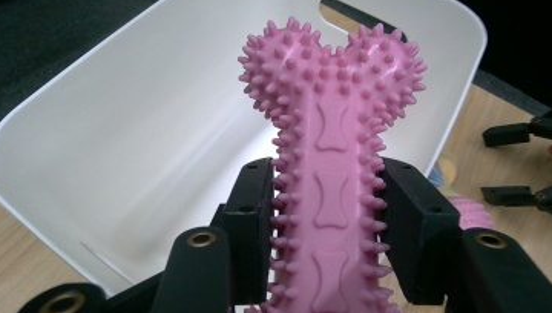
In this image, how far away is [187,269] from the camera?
0.06 metres

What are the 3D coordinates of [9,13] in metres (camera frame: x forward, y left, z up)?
(1.301, 0.988, 0.533)

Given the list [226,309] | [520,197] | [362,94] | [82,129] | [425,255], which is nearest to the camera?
[226,309]

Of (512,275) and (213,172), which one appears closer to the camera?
(512,275)

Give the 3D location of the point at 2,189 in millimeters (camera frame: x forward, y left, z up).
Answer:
(149, 118, -14)

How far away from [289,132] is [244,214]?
3.1 cm

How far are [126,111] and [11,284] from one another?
0.556 ft

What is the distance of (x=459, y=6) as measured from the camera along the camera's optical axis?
0.717ft

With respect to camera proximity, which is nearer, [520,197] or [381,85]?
[381,85]

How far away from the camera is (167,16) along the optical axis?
216 millimetres

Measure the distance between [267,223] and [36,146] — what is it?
15.6 cm

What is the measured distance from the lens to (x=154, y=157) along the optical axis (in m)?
0.27

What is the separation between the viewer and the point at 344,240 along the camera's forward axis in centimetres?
8.0

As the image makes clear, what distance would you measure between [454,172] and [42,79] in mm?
1311

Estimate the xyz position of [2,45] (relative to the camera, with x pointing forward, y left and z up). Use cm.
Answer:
(122.1, 95.6, 38.8)

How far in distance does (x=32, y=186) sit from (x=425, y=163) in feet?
0.67

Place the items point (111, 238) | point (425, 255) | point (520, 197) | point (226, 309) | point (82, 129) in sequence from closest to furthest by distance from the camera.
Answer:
1. point (226, 309)
2. point (425, 255)
3. point (82, 129)
4. point (111, 238)
5. point (520, 197)

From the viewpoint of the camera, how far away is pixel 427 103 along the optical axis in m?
0.27

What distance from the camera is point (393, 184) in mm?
87

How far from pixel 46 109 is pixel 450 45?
257 mm

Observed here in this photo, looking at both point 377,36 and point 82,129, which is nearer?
point 377,36

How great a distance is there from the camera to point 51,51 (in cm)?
122.0

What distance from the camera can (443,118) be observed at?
19.4 cm
